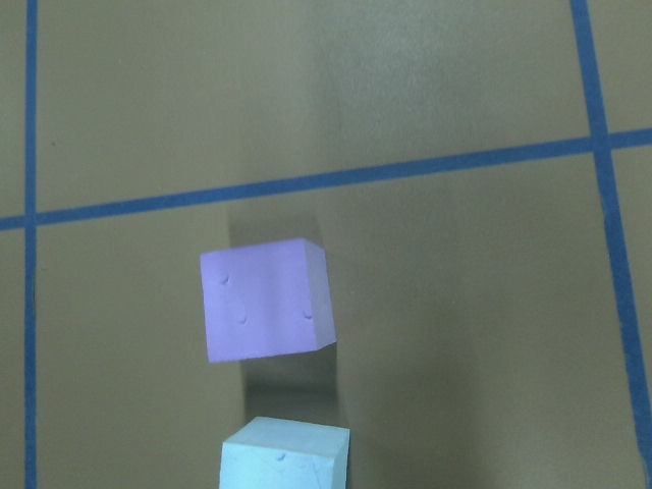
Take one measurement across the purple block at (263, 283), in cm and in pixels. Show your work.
Actual span ≈ 6.0 cm
Opposite edges: (258, 244), (273, 355)
Span in pixels = √((273 − 258)² + (355 − 244)²) = 112 px
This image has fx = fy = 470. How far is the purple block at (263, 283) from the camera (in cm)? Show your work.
Distance = focal length × actual span / span in pixels = 470 × 6.0 / 112 = 25.2 cm
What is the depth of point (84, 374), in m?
0.336
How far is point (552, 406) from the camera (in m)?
0.276
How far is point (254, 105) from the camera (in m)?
0.333
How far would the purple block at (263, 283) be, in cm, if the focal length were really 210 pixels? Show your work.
Distance = focal length × actual span / span in pixels = 210 × 6.0 / 112 = 11.2 cm
